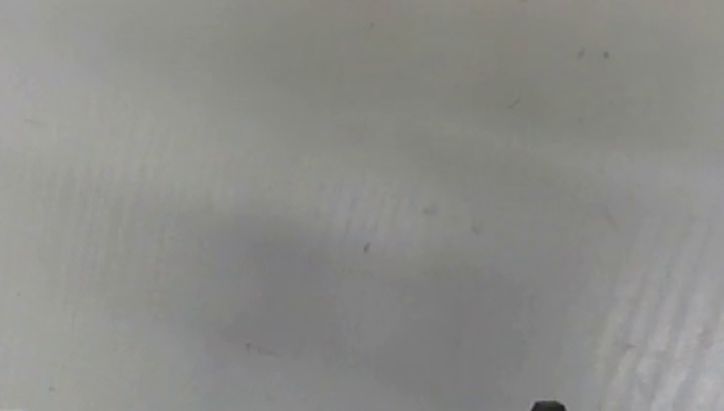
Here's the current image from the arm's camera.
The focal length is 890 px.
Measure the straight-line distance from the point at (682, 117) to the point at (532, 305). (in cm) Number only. 5.6
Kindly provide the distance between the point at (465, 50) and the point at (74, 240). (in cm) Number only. 11.3
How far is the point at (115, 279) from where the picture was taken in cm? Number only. 23.1
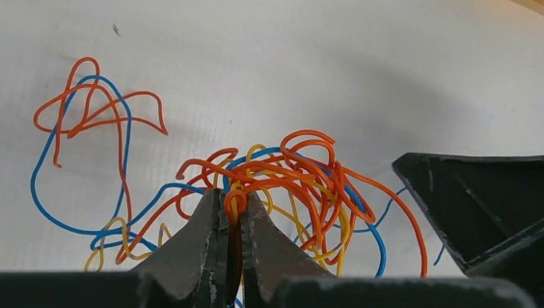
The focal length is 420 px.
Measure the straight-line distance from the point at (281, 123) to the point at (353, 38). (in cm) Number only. 8.7
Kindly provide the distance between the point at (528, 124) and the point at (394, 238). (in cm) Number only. 17.8
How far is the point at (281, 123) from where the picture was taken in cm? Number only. 29.5
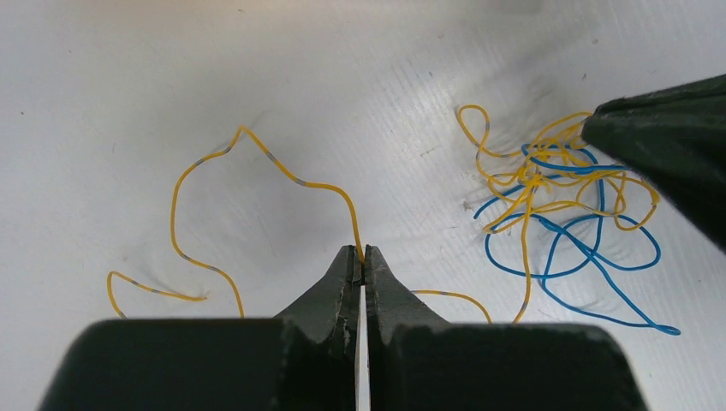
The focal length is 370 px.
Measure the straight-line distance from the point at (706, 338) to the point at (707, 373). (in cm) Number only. 2.6
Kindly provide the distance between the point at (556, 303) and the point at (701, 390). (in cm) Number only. 12.3
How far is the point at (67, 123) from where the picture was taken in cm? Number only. 18.7
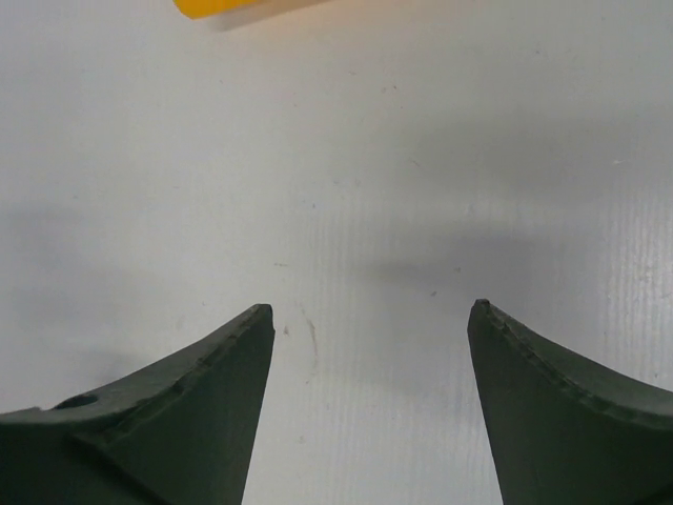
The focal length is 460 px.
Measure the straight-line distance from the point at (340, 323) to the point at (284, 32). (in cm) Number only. 15.9
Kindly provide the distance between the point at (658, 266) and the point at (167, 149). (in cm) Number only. 27.0
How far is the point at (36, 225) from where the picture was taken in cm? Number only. 34.8
